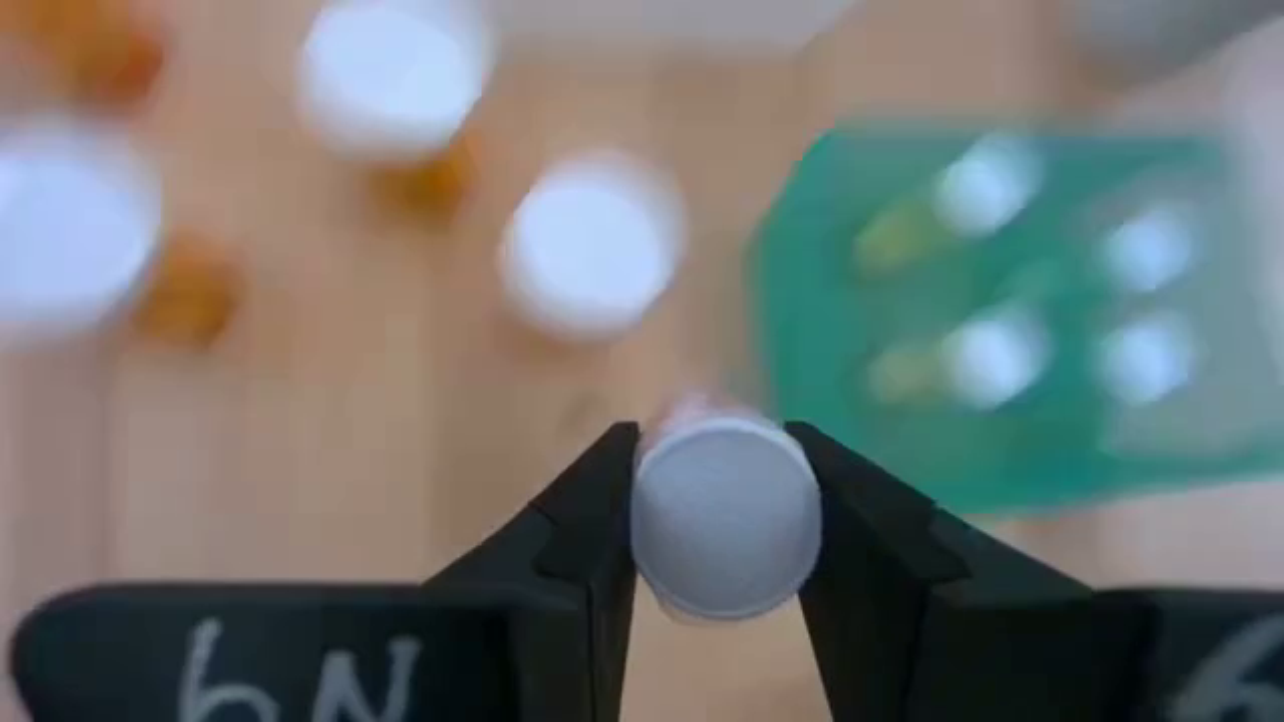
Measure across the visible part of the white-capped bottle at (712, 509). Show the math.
Physical size ≈ 2.4 cm
Edge pixels: (630, 509), (821, 509)
Apparent size = 821 - 630 = 191 px
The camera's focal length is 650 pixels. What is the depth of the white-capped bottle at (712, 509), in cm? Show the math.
Depth = focal length · physical size / apparent size = 650 · 2.4 / 191 = 8.2 cm
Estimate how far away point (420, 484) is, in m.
0.208
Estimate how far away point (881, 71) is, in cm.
28.0
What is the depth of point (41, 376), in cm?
18.5
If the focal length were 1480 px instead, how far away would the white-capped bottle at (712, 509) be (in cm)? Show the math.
Depth = focal length · physical size / apparent size = 1480 · 2.4 / 191 = 18.6 cm
